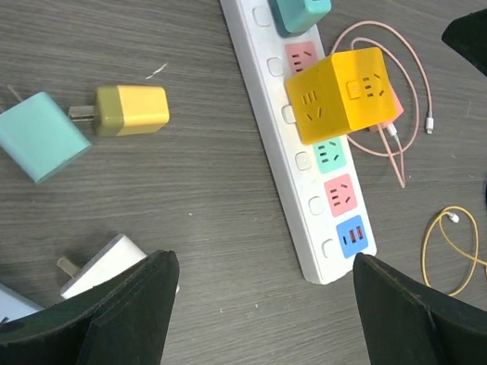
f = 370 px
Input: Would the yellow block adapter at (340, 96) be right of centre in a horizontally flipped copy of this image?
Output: No
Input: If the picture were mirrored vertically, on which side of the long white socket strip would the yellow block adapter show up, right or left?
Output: Right
